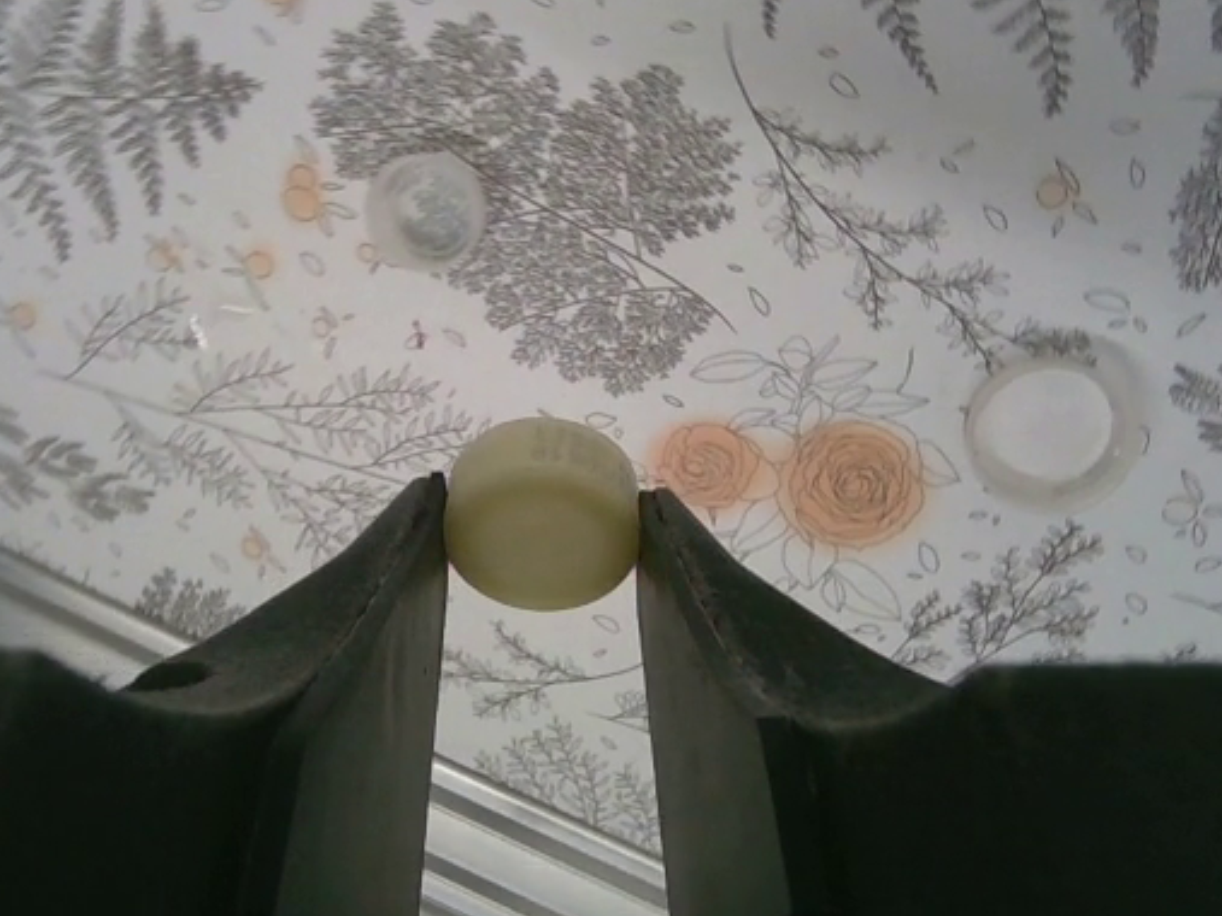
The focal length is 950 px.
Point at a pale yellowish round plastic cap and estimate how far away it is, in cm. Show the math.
Pixel: (541, 509)
Edge pixels: (541, 418), (541, 611)
Apparent size = 611 - 418 = 193 px
True size ≈ 3.0 cm
Distance = focal length × true size / apparent size = 950 × 3.0 / 193 = 14.8 cm
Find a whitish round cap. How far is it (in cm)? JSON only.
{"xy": [1056, 423], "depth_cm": 25.2}
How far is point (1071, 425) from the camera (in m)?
0.252
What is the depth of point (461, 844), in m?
0.336
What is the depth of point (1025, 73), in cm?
23.1
